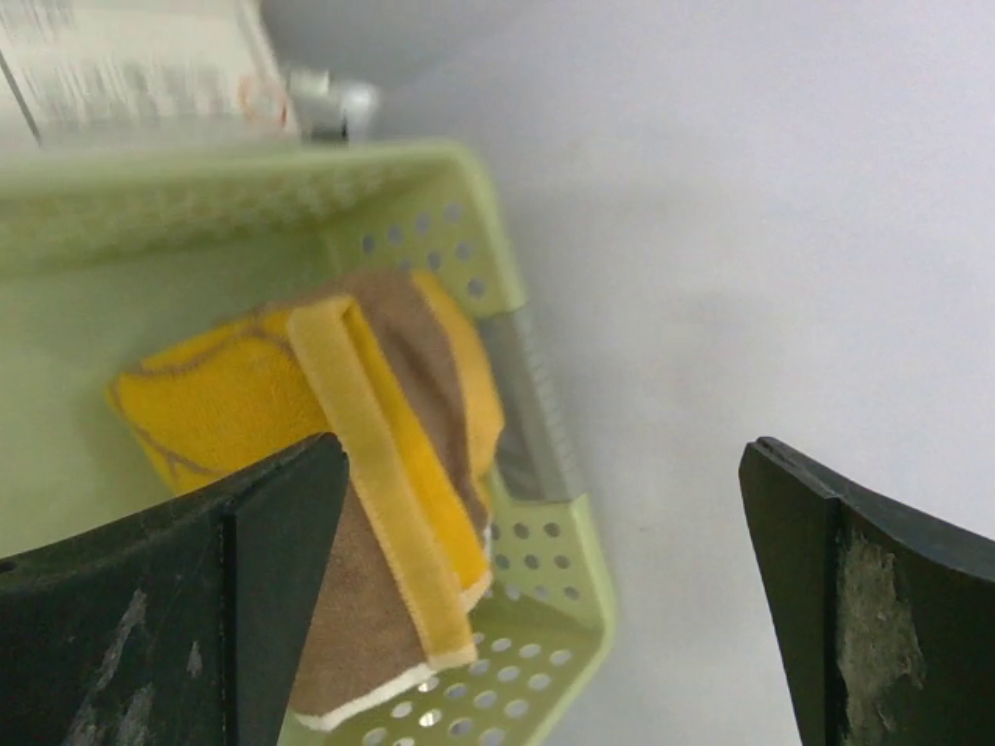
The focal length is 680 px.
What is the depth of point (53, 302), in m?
0.199
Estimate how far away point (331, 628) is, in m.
0.202
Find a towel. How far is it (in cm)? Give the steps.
Position in the image: (310, 369)
Opposite edges: (264, 306), (439, 668)
Span in the image = √((439 − 264)² + (668 − 306)²) = 402 px
True span ≈ 12.2 cm
Distance = focal length × true span ÷ span in the image = 680 × 12.2 ÷ 402 = 20.6 cm
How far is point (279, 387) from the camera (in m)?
0.191
